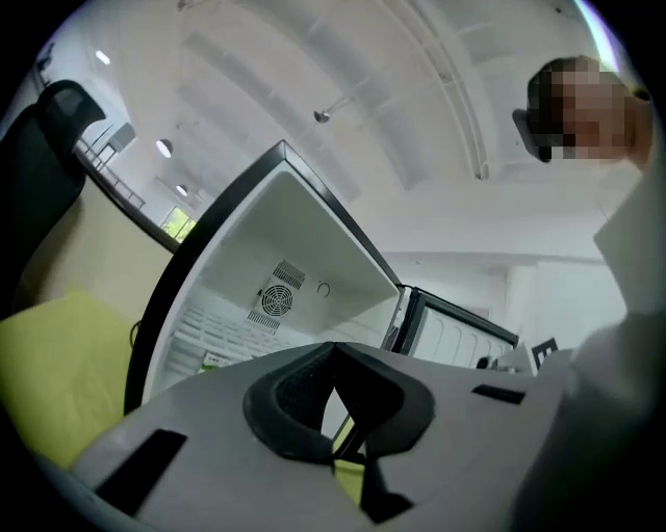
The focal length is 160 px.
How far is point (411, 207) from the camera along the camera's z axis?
2101 mm

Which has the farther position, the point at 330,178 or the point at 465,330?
the point at 330,178

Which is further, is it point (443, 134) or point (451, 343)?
point (443, 134)

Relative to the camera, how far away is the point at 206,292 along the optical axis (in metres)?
0.28

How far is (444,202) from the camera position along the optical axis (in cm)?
175.2

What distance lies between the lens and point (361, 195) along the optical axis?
121.79 inches

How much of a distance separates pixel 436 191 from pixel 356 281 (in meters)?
2.37

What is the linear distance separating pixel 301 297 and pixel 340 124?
2687mm

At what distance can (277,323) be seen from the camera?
38.9cm

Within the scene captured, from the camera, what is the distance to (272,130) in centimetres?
226.2

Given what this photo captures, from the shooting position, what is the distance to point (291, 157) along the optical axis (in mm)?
177

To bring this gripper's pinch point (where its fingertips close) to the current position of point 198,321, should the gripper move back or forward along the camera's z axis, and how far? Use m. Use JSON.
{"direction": "forward", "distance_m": 0.089}

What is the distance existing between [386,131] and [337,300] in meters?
2.49

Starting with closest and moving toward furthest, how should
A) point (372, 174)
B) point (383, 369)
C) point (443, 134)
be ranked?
1. point (383, 369)
2. point (443, 134)
3. point (372, 174)

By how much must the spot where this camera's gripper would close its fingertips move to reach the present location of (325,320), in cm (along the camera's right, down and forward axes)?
(-3.7, 12.3, 36.8)

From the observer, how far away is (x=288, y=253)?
40.3cm

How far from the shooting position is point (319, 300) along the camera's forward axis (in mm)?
475

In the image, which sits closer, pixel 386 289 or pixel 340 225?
pixel 340 225

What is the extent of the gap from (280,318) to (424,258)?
181.1cm

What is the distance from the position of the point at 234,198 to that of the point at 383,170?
2851mm

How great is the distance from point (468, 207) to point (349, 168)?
2.05 meters

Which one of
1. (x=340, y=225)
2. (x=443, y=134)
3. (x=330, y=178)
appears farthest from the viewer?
(x=330, y=178)

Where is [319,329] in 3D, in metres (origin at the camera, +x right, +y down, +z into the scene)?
(-0.045, 0.205, 0.468)

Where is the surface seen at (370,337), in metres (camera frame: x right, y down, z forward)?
(0.089, 0.178, 0.358)

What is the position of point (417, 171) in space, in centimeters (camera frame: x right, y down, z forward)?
(131.4, -147.0, 210.1)

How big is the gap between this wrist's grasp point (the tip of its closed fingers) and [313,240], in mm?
239

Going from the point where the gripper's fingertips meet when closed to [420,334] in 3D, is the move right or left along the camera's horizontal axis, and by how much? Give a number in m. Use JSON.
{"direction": "right", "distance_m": 0.191}
